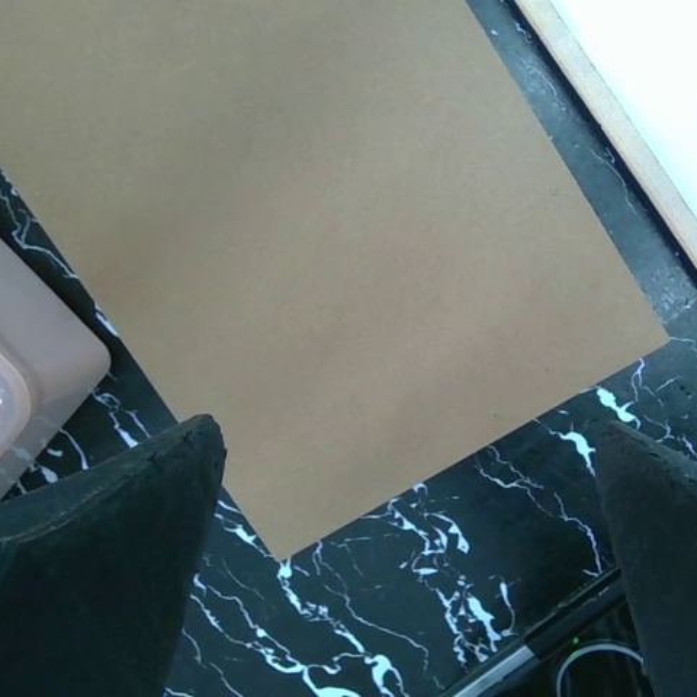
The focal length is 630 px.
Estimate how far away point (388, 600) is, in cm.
44.2
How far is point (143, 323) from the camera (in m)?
0.422
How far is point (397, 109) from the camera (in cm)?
37.3
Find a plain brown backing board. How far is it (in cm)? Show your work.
Location: (280, 163)
Edges: (105, 310), (501, 64)
Apparent size = sqrt((501 - 105)**2 + (310 - 64)**2) = 466 px
Actual size ~ 30.0 cm
Depth = focal length * actual size / apparent size = 630 * 30.0 / 466 = 40.6 cm
